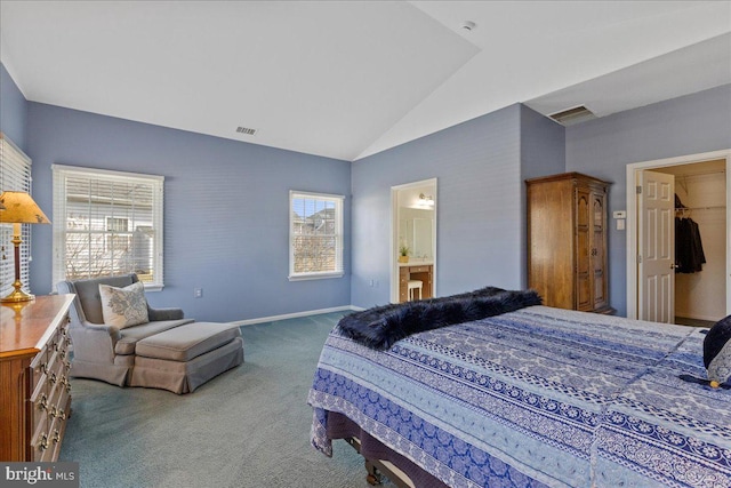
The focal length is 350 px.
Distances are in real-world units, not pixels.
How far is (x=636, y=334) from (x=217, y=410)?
2.73m

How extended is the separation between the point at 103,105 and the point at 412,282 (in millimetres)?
4849

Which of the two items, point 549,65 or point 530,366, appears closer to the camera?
point 530,366

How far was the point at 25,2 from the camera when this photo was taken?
105 inches

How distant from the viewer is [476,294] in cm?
248

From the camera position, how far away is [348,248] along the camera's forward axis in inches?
254

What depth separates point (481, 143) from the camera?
4.35 m

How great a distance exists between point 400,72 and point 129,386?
411 centimetres

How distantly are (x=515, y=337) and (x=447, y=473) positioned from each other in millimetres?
692

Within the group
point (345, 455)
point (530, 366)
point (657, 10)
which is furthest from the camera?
point (657, 10)

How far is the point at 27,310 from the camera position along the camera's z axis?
196 cm

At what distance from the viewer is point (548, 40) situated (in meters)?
3.13

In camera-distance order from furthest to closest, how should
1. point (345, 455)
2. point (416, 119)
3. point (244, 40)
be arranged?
point (416, 119) > point (244, 40) > point (345, 455)

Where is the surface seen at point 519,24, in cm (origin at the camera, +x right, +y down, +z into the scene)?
(130, -186, 298)

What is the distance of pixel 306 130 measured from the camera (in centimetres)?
514

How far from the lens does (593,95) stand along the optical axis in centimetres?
367

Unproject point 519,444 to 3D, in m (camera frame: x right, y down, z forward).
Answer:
(0.46, 0.60, 1.05)

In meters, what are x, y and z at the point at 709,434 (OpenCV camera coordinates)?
(0.81, 0.45, 0.83)

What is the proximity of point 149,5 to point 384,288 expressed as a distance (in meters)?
4.48

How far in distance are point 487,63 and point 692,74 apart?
180 cm

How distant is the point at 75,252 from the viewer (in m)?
4.11

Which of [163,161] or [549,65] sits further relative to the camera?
[163,161]

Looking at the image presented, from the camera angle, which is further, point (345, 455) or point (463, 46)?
point (463, 46)
